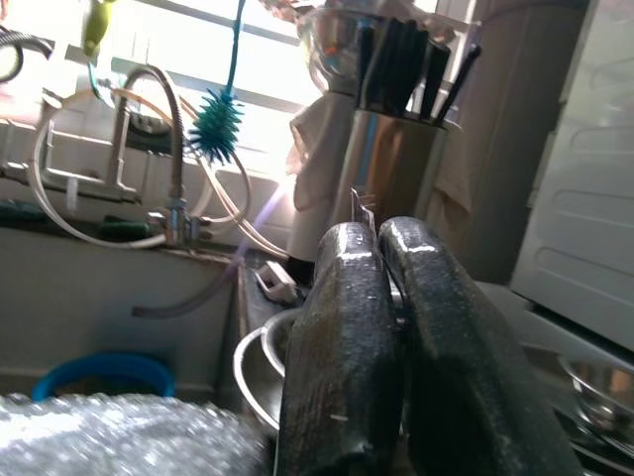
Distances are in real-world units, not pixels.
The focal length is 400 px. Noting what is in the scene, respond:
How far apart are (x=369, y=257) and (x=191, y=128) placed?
44.3cm

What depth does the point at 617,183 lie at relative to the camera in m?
0.459

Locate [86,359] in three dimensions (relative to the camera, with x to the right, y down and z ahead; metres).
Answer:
(-0.333, 0.185, 0.559)

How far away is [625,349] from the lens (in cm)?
42.0

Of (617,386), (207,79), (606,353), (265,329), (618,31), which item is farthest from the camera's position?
(207,79)

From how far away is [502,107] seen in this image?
0.676m

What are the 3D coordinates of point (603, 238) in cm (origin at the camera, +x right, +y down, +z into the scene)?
(33.3, 1.0, 46.0)

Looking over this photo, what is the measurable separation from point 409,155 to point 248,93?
0.327 metres

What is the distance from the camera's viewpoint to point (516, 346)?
6.2 centimetres

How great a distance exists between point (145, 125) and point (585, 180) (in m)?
0.623

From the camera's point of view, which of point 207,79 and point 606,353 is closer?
point 606,353

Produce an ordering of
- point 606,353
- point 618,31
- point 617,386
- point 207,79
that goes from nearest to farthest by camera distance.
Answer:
point 617,386 → point 606,353 → point 618,31 → point 207,79

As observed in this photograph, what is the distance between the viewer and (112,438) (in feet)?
0.536

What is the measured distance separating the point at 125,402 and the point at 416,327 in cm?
18.1

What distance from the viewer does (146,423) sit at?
0.577 ft

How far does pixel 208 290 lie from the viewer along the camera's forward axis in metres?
0.598

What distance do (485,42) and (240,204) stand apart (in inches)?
19.39

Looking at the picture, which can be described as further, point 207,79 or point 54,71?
point 207,79

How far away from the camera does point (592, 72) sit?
51.6cm

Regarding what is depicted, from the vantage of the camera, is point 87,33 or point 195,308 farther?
point 195,308

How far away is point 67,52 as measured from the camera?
53.0 centimetres

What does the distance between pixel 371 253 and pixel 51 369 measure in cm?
67.8

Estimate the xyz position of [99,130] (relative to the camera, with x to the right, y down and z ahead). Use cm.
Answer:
(-33.4, -15.1, 59.6)
